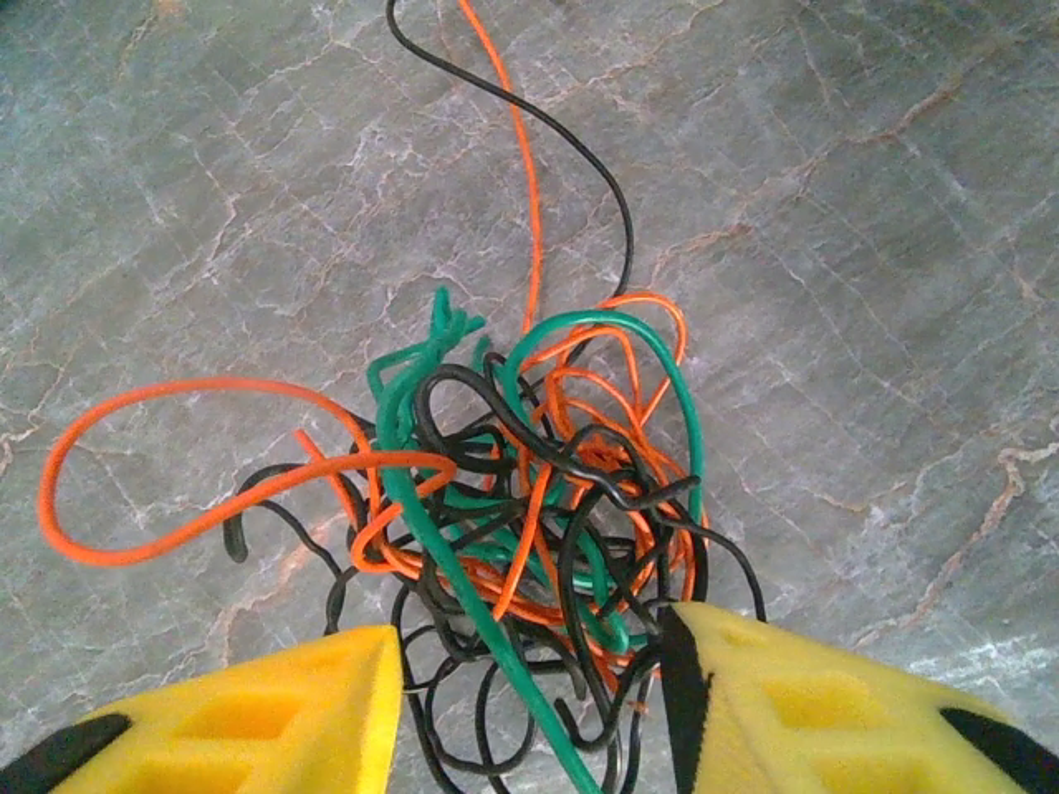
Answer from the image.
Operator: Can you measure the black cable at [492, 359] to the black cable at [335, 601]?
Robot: Around 8.1 centimeters, point to point.
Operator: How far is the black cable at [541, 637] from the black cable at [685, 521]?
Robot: Estimated: 4.4 centimeters.
